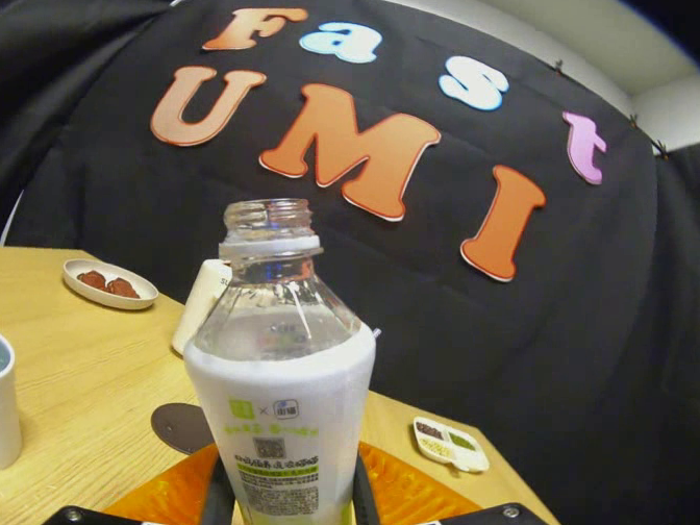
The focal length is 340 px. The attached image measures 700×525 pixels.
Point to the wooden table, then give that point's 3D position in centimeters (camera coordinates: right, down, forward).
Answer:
(88, 373), at (-26.4, 12.4, 25.4)

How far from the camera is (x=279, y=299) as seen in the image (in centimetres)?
8.8

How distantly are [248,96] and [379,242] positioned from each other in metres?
0.530

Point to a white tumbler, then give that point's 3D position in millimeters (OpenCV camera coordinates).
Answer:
(199,305), at (-195, 62, 411)

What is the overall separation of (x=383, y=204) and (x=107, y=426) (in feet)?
2.123

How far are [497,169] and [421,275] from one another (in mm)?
359

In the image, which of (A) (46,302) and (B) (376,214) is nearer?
(A) (46,302)

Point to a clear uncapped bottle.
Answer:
(281,404)

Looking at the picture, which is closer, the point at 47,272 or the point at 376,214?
the point at 47,272

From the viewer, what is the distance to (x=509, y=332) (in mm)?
711

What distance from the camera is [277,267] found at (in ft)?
0.294

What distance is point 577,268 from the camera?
0.737 metres

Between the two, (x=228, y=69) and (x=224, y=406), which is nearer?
(x=224, y=406)

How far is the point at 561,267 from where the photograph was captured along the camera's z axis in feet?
2.405

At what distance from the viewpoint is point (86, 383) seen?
23.9 cm

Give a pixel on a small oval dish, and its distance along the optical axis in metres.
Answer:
[109, 283], 0.498 metres

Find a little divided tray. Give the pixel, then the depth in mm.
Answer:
(449, 443), 478 mm

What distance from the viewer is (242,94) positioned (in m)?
0.742

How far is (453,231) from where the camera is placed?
2.355ft

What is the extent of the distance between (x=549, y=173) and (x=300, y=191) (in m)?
0.638

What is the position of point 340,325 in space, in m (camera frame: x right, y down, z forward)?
(-0.002, 0.019, 0.090)

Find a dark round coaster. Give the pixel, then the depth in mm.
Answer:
[179,425], 252 mm

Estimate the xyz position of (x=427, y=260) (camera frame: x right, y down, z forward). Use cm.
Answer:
(16.4, -0.6, 71.0)
